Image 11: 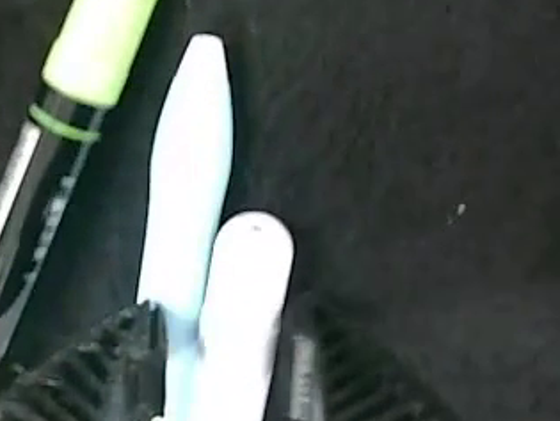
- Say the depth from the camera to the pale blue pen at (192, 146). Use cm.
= 11.3
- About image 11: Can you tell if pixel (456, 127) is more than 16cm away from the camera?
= No.
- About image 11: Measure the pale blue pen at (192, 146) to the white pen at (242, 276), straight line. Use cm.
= 2.1
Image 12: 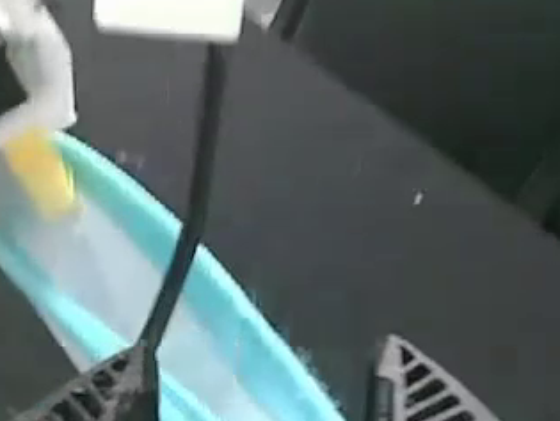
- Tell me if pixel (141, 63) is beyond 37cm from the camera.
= Yes.
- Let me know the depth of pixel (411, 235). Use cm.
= 48.4
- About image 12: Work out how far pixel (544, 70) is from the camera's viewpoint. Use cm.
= 75.5
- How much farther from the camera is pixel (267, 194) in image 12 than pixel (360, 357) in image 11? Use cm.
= 36.7
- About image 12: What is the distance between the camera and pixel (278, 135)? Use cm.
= 52.2
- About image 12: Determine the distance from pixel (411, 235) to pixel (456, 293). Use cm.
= 4.5
